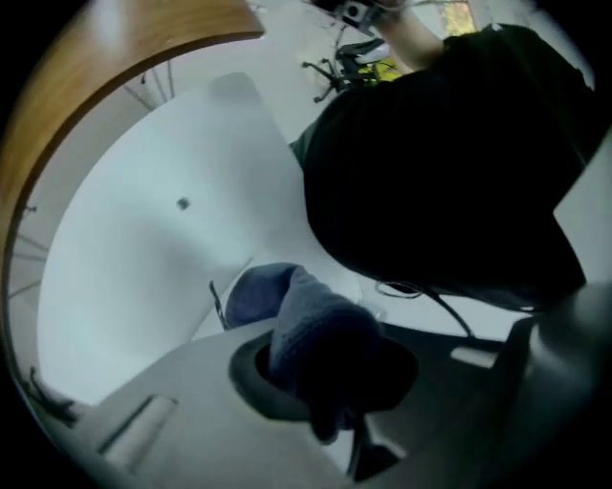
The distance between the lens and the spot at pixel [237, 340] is 7 cm.
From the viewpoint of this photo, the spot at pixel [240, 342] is 7 cm away.
